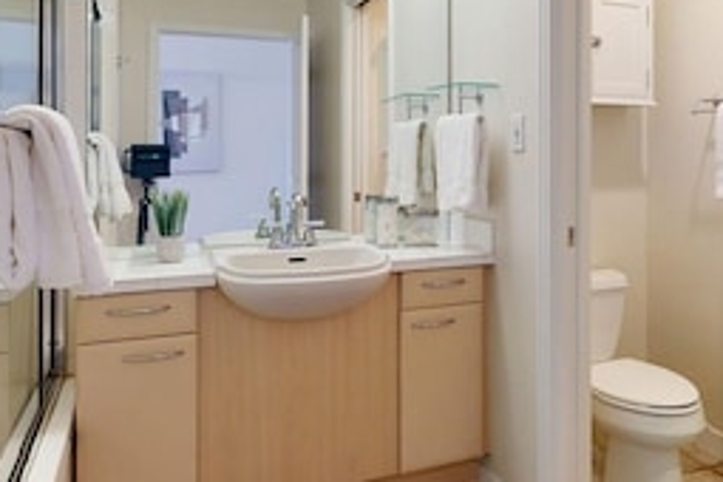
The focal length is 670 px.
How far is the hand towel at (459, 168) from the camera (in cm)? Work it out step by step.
Edge pixels: (458, 113), (461, 212)
Actual size ≈ 30.3 cm
Size in pixels = √((461 − 458)² + (212 − 113)²) = 99 px
Distance = focal length × actual size ÷ size in pixels = 670 × 30.3 ÷ 99 = 205.1 cm
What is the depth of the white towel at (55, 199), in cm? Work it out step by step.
Edge pixels: (34, 104), (77, 294)
Actual size ≈ 35.1 cm
Size in pixels = √((77 − 34)² + (294 − 104)²) = 195 px
Distance = focal length × actual size ÷ size in pixels = 670 × 35.1 ÷ 195 = 120.6 cm
